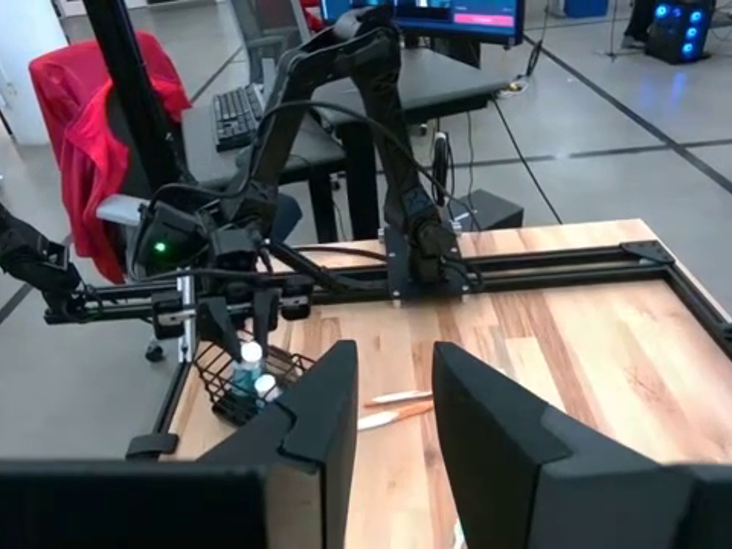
Input: How far is the point at <458, 145> from where the picture was taken in feet? Roughly is fine. Tell me briefly.
Output: About 11 ft from the camera.
Input: What's the z-distance of the point at <711, 217> from the camera in feet? Roughly is fine. Tell me briefly.
Output: About 8 ft.
Input: Which object lies further away from the lens, the point at <391, 328> or the point at <72, 183>? Answer in a sentence.
Output: That's the point at <72, 183>.
Input: How far off is the point at <561, 55> from whoever took this picture in feet? Roughly is fine. Tell me briefly.
Output: Roughly 16 ft.
Input: From this vantage point, how far off is the point at <659, 327> in feet? Roughly is fine. Tell me briefly.
Output: About 2 ft.
Input: How far is the point at <72, 183> from the point at <711, 217> in feet? Roughly is fine. Answer in a sentence.
Output: It comes to 9 ft.
